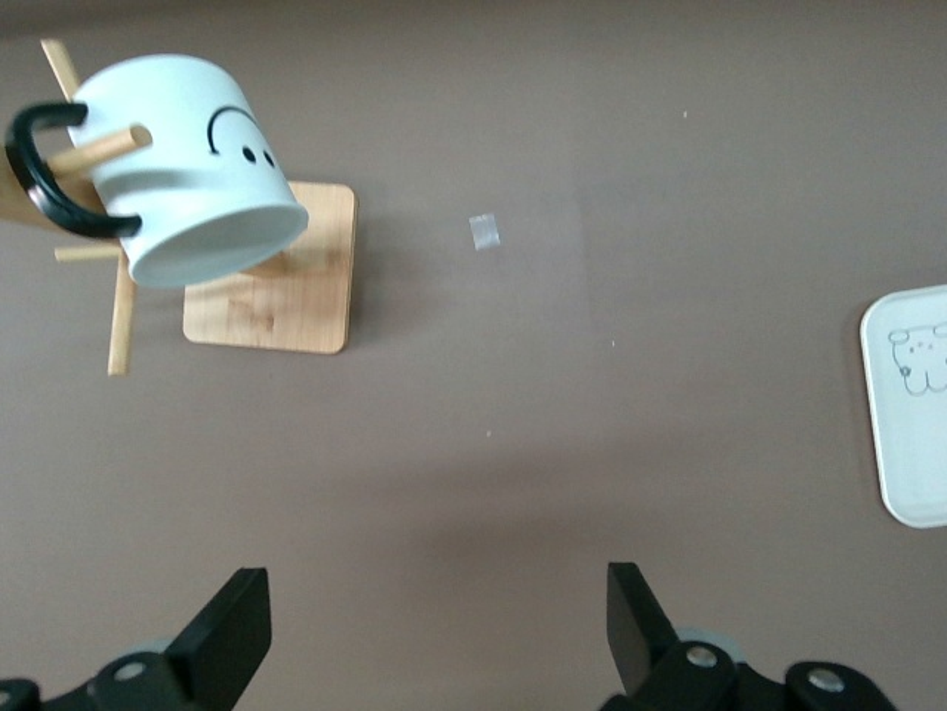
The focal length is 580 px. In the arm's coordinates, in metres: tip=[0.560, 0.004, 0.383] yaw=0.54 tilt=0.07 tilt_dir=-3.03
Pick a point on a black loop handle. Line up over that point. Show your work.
Black loop handle: pixel (31, 171)
Spot straight below the gripper: (493, 402)
Error right in the picture ≈ -0.169 m
Error up in the picture ≈ 0.138 m
Picture right, in the arm's axes = (cos(yaw), sin(yaw)) = (cos(0.54), sin(0.54)) = (0.858, 0.514)
Picture up, in the arm's axes = (-sin(yaw), cos(yaw)) = (-0.514, 0.858)
Move = error right * picture right + error up * picture up = -0.169 * (0.858, 0.514) + 0.138 * (-0.514, 0.858) = (-0.216, 0.032) m
New position = tip + move = (0.560, 0.004) + (-0.216, 0.032) = (0.344, 0.036) m
Distance to move = sqrt((-0.216)^2 + 0.032^2) = 0.218 m
Already lined up (within 0.02 m)? 0.218 >= 0.02, so no
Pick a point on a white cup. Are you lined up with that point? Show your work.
White cup: pixel (209, 193)
Spot straight below the gripper: (493, 402)
Error right in the picture ≈ -0.112 m
Error up in the picture ≈ 0.134 m
Picture right, in the arm's axes = (cos(yaw), sin(yaw)) = (cos(0.54), sin(0.54)) = (0.858, 0.514)
Picture up, in the arm's axes = (-sin(yaw), cos(yaw)) = (-0.514, 0.858)
Move = error right * picture right + error up * picture up = -0.112 * (0.858, 0.514) + 0.134 * (-0.514, 0.858) = (-0.165, 0.057) m
New position = tip + move = (0.560, 0.004) + (-0.165, 0.057) = (0.395, 0.061) m
Distance to move = sqrt((-0.165)^2 + 0.057^2) = 0.175 m
Lined up (within 0.02 m)? 0.175 >= 0.02, so no
